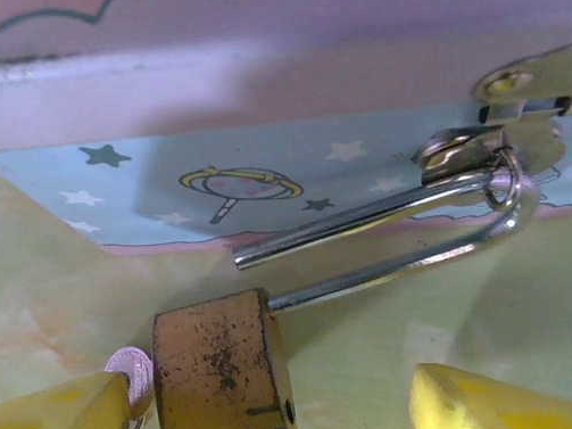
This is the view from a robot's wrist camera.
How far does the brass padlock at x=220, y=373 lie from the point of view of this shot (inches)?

around 3.4 inches

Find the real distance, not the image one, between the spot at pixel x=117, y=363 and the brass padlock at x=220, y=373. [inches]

around 1.1 inches

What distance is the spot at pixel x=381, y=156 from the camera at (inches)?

around 3.0 inches

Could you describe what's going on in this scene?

A pastel box decorated with stars sits on a pale, mottled surface, with an open padlock hanging by its shackle from the metal clasp. The lock's body is scuffed and worn, and a coin lies beside it. Two yellow gripper fingers reach in from the bottom of the view.

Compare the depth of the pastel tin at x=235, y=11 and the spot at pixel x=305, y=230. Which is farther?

the spot at pixel x=305, y=230

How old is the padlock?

Can't tell from the photo.

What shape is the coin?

Round.

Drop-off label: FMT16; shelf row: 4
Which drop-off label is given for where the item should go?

The drop-off label is FMT16.

